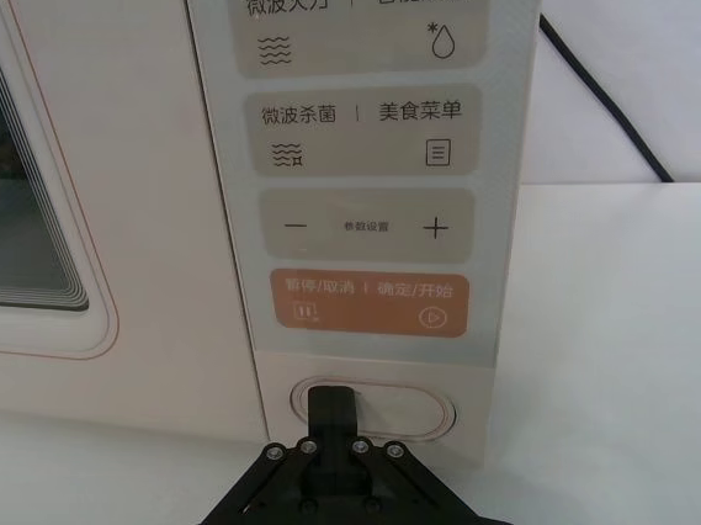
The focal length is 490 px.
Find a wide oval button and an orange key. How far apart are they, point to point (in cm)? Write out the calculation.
Wide oval button: pixel (405, 413), depth ≈ 16.4 cm
Orange key: pixel (366, 302), depth ≈ 14.4 cm
Offset across the image ≈ 4.4 cm
Depth offset = 16.4 - 14.4 = 2.0 cm
Straight-line distance = sqrt(offset across the image^2 + depth offset^2) = sqrt(4.4^2 + 2.0^2) = 4.8 cm
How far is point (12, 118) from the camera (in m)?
0.143
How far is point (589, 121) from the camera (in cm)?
36.4
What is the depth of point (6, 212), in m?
0.165
